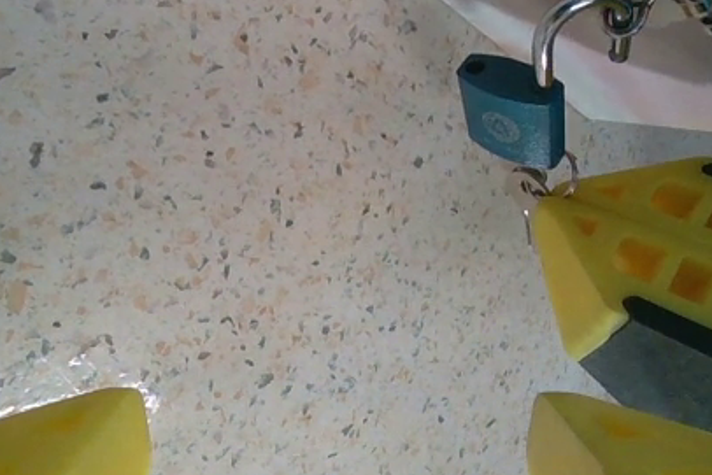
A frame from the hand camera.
the padlock at pixel (512, 114) real width ... 2.4 centimetres
